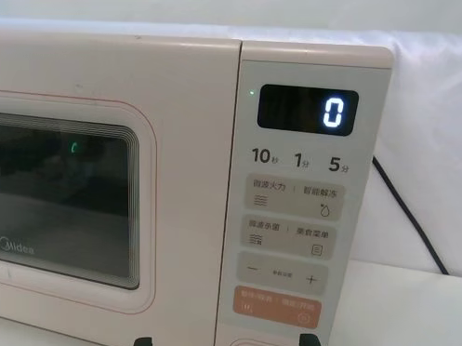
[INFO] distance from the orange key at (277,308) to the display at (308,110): 12.9 cm
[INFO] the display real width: 2.4 cm
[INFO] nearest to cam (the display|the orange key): The display
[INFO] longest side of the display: 5.2 cm
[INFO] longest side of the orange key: 5.8 cm
